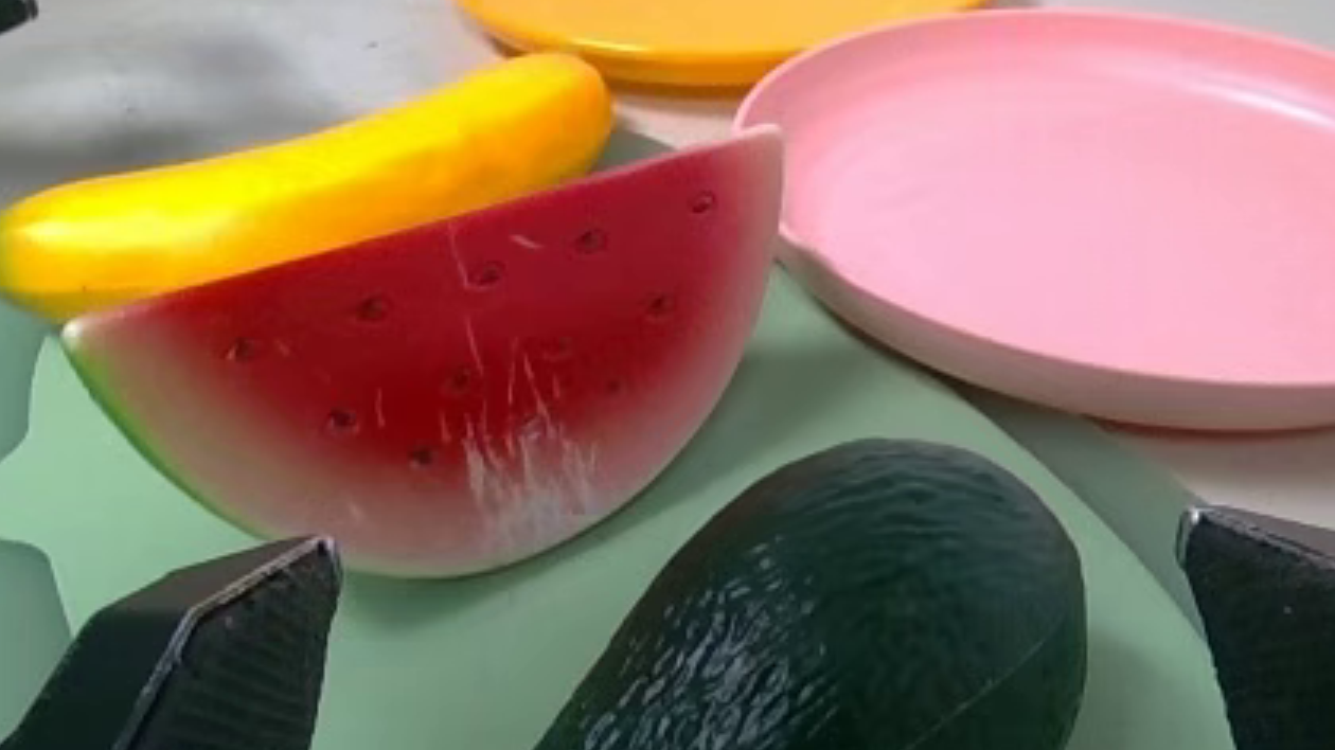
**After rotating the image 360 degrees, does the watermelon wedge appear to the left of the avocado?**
yes

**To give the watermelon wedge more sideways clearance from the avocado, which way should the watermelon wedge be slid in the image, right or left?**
left

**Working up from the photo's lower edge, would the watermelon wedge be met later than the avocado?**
yes

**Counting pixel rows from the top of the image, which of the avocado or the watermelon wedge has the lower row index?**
the watermelon wedge

